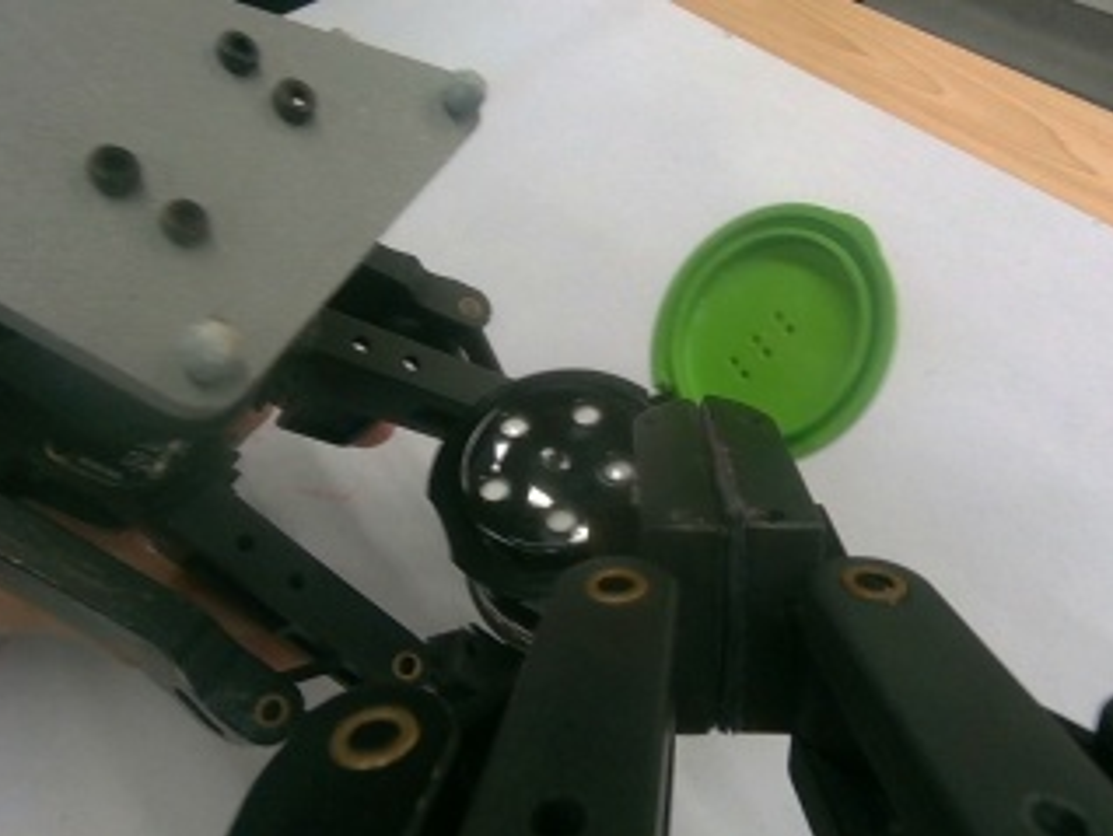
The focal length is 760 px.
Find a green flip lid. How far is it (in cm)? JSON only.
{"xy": [778, 330], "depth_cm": 11.8}
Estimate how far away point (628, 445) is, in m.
0.118
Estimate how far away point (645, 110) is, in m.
0.342
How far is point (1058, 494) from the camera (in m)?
0.218
